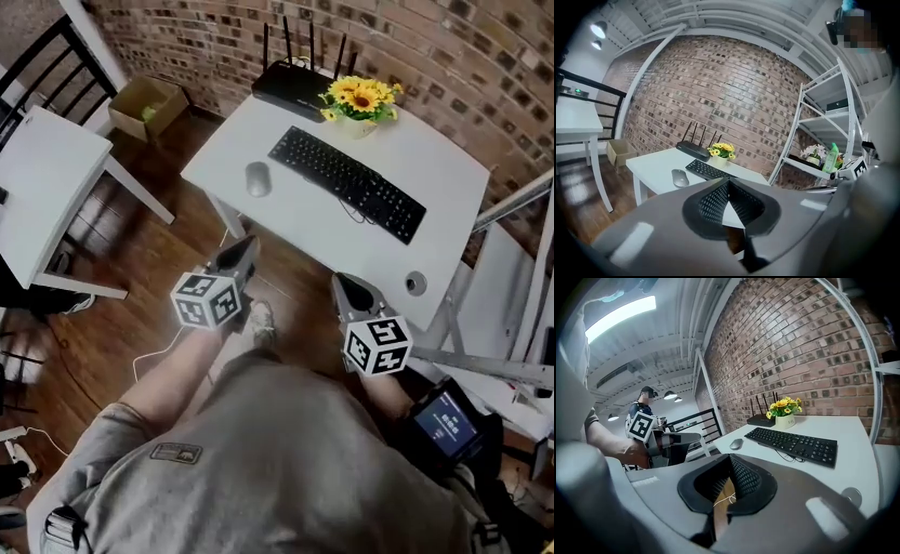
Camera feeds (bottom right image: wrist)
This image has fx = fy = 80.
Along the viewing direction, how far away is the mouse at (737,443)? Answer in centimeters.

Approximately 42.9 centimeters.

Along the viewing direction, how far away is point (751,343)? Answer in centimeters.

Approximately 64.8 centimeters.

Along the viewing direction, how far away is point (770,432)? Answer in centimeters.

Approximately 40.4 centimeters.

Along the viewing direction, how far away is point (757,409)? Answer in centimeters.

Approximately 91.2 centimeters.

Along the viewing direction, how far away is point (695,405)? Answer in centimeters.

Approximately 479.3 centimeters.

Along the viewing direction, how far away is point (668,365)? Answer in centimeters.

Approximately 230.3 centimeters.

